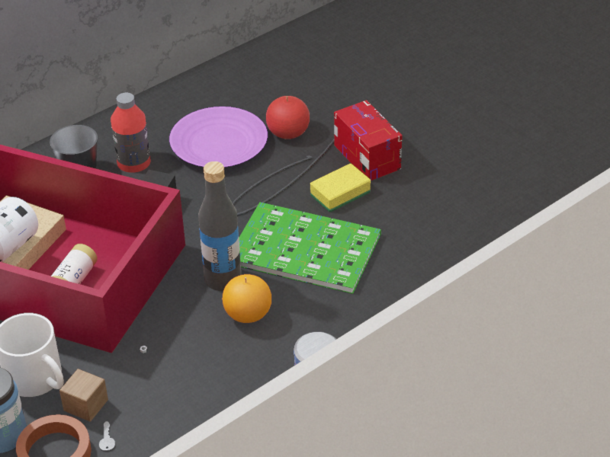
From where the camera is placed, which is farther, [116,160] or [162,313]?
[116,160]

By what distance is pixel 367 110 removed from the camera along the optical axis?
2390 mm

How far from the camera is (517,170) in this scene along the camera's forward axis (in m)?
2.380

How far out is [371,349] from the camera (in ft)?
5.699

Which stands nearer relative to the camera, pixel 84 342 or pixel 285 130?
pixel 84 342

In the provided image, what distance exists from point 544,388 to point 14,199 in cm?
89.7

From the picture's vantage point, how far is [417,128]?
8.118ft

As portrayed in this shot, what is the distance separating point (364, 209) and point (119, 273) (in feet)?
1.575

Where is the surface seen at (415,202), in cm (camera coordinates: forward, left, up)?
(232.1, -18.9, 4.4)

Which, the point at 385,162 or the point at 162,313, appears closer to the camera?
the point at 162,313

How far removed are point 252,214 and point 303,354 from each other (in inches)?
17.48

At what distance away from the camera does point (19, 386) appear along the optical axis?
200.0 centimetres

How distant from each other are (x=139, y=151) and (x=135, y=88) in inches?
14.71

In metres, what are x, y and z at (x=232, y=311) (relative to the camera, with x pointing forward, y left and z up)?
(2.083, 0.110, -0.128)

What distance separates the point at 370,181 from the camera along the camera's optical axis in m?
2.365

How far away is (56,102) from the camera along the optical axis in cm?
259.7

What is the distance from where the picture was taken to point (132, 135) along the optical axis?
234.2 cm

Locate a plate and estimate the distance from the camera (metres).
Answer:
(218, 136), 2.461 metres
